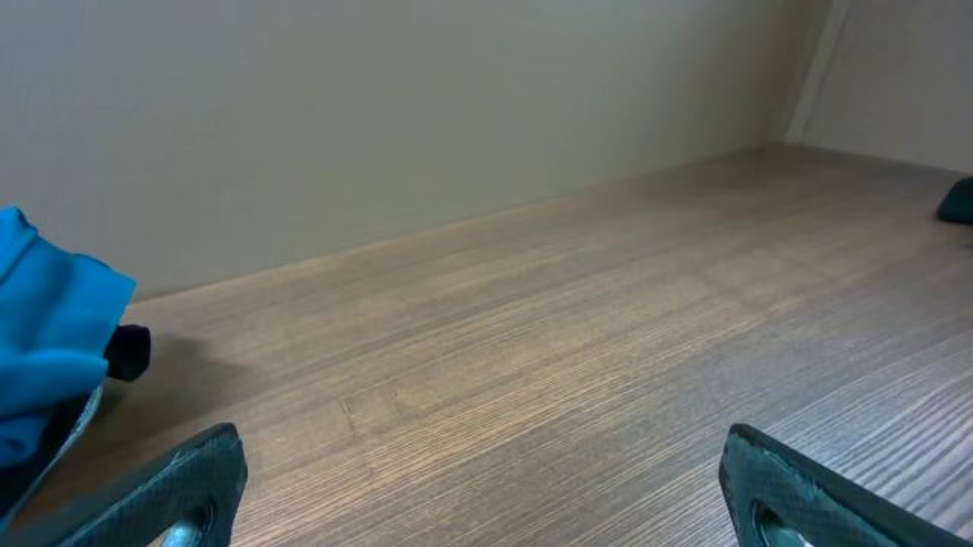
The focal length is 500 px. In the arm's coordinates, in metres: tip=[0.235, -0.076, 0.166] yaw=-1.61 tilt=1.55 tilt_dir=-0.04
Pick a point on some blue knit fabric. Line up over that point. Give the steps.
Blue knit fabric: pixel (66, 295)
Spot straight below the gripper: below the picture
Gap right in the picture ≈ -0.271 m
Gap up in the picture ≈ 0.201 m
Picture right, in the arm's axes = (cos(yaw), sin(yaw)) = (cos(-1.61), sin(-1.61)) = (-0.039, -0.999)
Picture up, in the arm's axes = (-sin(yaw), cos(yaw)) = (0.999, -0.039)
Move = gap right × picture right + gap up × picture up = -0.271 × (-0.039, -0.999) + 0.201 × (0.999, -0.039) = (0.211, 0.263) m
Goal = tip + move = (0.235, -0.076) + (0.211, 0.263) = (0.446, 0.187) m
Length of the move = √(0.211² + 0.263²) = 0.337 m
Lined up to begin with (within 0.02 m)? 0.337 ≥ 0.02, so no
